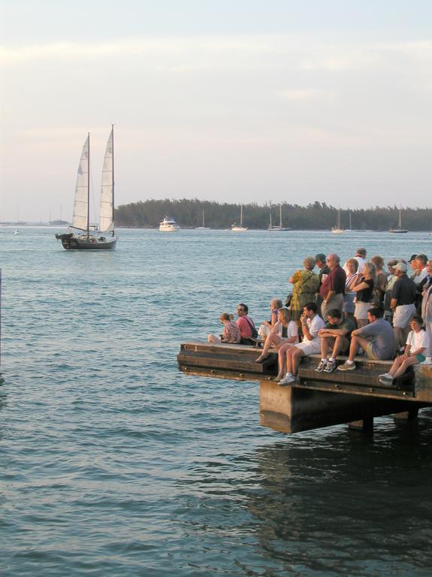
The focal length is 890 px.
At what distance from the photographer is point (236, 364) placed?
13.4m

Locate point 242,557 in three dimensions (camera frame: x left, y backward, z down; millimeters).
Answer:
(-302, -10289, 3098)

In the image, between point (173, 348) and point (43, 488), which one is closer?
point (43, 488)

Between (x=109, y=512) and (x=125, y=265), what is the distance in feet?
219

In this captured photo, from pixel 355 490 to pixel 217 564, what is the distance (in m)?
2.99

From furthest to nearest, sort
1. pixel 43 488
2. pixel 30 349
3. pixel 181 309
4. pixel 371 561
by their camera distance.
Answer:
pixel 181 309 → pixel 30 349 → pixel 43 488 → pixel 371 561

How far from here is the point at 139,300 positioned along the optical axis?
44125mm

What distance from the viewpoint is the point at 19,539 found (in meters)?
10.8

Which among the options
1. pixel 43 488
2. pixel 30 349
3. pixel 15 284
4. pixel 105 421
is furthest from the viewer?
pixel 15 284

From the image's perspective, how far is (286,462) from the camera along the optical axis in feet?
45.2

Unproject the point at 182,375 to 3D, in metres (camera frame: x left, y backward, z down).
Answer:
(0.82, -21.73, 2.11)

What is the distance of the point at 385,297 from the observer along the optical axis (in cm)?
1395

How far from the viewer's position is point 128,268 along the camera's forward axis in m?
73.8

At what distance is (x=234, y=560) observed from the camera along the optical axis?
10211 millimetres

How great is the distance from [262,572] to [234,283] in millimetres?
45612

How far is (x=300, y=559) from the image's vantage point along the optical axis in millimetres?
10164

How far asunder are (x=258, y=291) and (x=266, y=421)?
3610 cm

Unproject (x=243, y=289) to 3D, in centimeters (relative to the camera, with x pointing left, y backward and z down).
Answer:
(-152, -5031, 6)

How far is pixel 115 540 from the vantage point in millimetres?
10656

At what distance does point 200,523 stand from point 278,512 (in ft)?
3.46

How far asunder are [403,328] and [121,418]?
21.1ft

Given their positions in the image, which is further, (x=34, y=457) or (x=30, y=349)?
(x=30, y=349)
